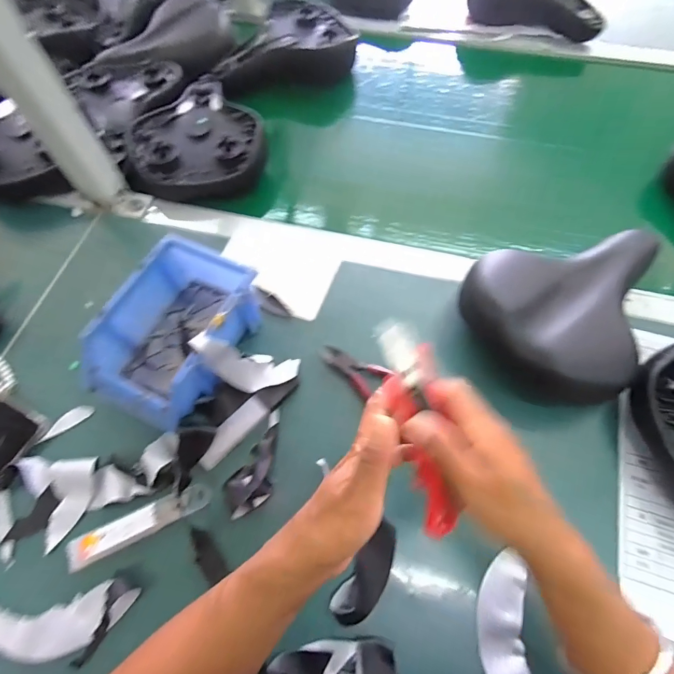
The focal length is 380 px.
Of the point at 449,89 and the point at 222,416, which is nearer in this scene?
the point at 222,416

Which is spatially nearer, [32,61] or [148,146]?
[32,61]

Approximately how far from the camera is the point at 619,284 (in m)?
0.41

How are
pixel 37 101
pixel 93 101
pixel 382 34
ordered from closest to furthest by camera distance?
pixel 37 101 → pixel 93 101 → pixel 382 34

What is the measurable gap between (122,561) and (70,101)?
1.618 ft

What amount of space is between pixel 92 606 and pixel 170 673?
147 mm

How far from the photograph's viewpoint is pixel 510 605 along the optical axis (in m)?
0.32

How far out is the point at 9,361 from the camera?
0.45 m

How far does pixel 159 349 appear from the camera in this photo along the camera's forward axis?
0.45 m

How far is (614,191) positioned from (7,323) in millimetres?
1366

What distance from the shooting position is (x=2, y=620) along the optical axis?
33.3 centimetres

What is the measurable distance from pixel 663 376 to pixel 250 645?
42.2 centimetres

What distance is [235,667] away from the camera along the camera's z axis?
246 millimetres

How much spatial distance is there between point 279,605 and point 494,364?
0.952 feet

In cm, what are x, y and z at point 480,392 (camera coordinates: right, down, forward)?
(15.8, 6.1, 42.4)

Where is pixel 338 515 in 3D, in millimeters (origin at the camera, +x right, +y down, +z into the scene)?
(1, 106, 228)

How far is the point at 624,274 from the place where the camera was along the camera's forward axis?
41.9cm

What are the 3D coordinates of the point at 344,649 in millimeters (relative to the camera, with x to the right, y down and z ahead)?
(6, 256, 314)

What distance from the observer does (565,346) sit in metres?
0.37

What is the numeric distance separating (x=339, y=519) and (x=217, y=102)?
619 mm

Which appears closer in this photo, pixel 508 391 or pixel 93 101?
pixel 508 391

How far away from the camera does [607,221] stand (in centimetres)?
110.4

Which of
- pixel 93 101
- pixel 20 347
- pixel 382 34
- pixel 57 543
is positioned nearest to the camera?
pixel 57 543
